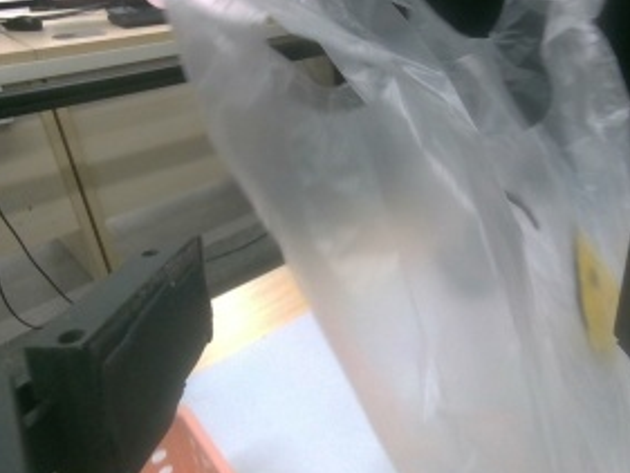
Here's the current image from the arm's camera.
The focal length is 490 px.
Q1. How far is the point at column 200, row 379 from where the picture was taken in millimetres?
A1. roughly 414 mm

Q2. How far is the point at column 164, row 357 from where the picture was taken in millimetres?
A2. roughly 82 mm

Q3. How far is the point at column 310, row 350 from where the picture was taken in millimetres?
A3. roughly 431 mm

